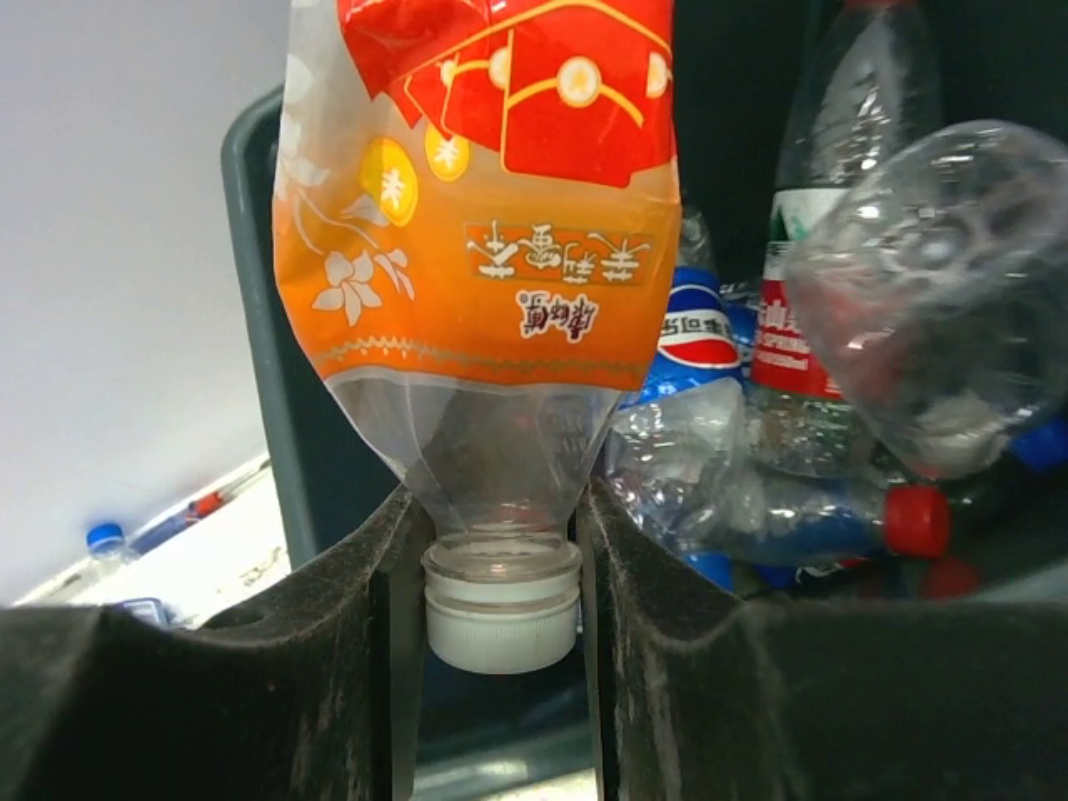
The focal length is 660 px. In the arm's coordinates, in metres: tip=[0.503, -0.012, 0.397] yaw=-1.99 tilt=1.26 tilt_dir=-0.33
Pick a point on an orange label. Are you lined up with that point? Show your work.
Orange label: pixel (476, 191)
Where the gripper would land if lowered vertically: (513, 491)
Gap right in the picture ≈ 0.019 m (measured parallel to the ground, though from here the point appears left of the landing spot)
Gap up in the picture ≈ 0.025 m
Picture right, in the arm's axes = (cos(yaw), sin(yaw)) = (cos(-1.99), sin(-1.99)) = (-0.407, -0.913)
Picture up, in the arm's axes = (-sin(yaw), cos(yaw)) = (0.913, -0.407)
Move = gap right × picture right + gap up × picture up = 0.019 × (-0.407, -0.913) + 0.025 × (0.913, -0.407) = (0.015, -0.028) m
Goal = tip + move = (0.503, -0.012) + (0.015, -0.028) = (0.518, -0.040) m
Distance to move = √(0.015² + (-0.028)²) = 0.032 m
Lined up (within 0.02 m)? 0.032 ≥ 0.02, so no
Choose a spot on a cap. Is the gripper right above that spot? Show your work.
Cap: pixel (918, 509)
Where the gripper would land if lowered vertically: (513, 491)
Gap right in the picture ≈ 0.125 m
Gap up in the picture ≈ 0.023 m (measured parallel to the ground, though from here the point appears below the landing spot)
Picture right, in the arm's axes = (cos(yaw), sin(yaw)) = (cos(-1.99), sin(-1.99)) = (-0.407, -0.913)
Picture up, in the arm's axes = (-sin(yaw), cos(yaw)) = (0.913, -0.407)
Move = gap right × picture right + gap up × picture up = 0.125 × (-0.407, -0.913) + 0.023 × (0.913, -0.407) = (-0.030, -0.123) m
Goal = tip + move = (0.503, -0.012) + (-0.030, -0.123) = (0.473, -0.135) m
Distance to move = √((-0.030)² + (-0.123)²) = 0.127 m
Lined up (within 0.02 m)? 0.127 ≥ 0.02, so no
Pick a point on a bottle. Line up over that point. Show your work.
Bottle: pixel (865, 100)
Where the gripper would land if lowered vertically: (513, 491)
Gap right in the picture ≈ 0.122 m
Gap up in the picture ≈ 0.181 m
Picture right, in the arm's axes = (cos(yaw), sin(yaw)) = (cos(-1.99), sin(-1.99)) = (-0.407, -0.913)
Picture up, in the arm's axes = (-sin(yaw), cos(yaw)) = (0.913, -0.407)
Move = gap right × picture right + gap up × picture up = 0.122 × (-0.407, -0.913) + 0.181 × (0.913, -0.407) = (0.116, -0.185) m
Goal = tip + move = (0.503, -0.012) + (0.116, -0.185) = (0.619, -0.197) m
Distance to move = √(0.116² + (-0.185)²) = 0.218 m
Lined up already (within 0.02 m)? 0.218 ≥ 0.02, so no
